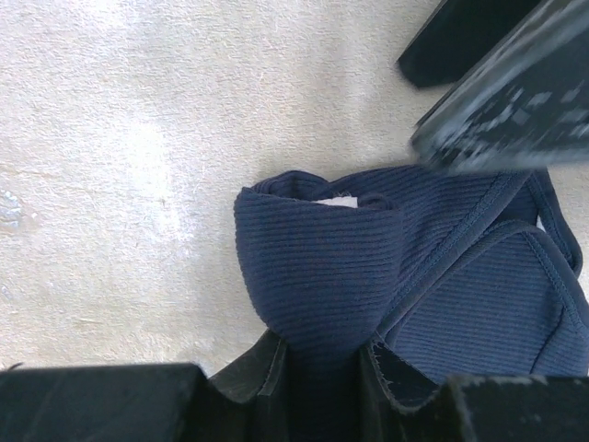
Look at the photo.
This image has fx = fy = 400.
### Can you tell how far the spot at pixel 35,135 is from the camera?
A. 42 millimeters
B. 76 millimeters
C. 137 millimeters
C

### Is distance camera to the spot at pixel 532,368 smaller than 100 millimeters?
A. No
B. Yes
A

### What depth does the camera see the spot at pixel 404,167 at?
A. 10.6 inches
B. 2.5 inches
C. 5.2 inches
C

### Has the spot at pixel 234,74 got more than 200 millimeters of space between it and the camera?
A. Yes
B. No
B

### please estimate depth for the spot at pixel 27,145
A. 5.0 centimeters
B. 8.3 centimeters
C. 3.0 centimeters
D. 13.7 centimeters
D

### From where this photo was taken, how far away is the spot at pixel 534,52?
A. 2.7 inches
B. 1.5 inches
A

